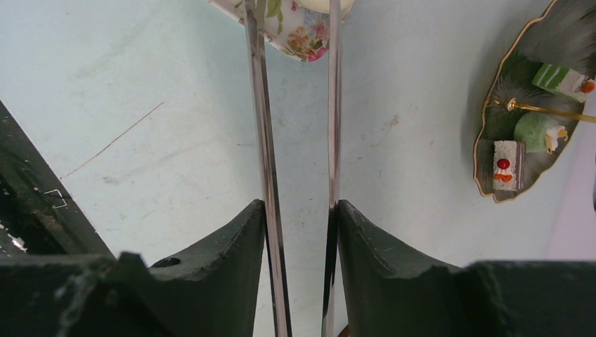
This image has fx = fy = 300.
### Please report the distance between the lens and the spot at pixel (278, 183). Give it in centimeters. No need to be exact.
about 26 centimeters

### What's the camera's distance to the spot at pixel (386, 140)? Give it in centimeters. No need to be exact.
about 31 centimeters

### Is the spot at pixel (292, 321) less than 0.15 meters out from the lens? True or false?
false

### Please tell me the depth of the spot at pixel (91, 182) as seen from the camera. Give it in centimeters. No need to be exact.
about 19 centimeters

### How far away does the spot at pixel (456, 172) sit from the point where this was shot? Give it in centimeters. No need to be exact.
about 39 centimeters

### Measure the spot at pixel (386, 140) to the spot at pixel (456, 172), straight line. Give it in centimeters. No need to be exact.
about 15 centimeters

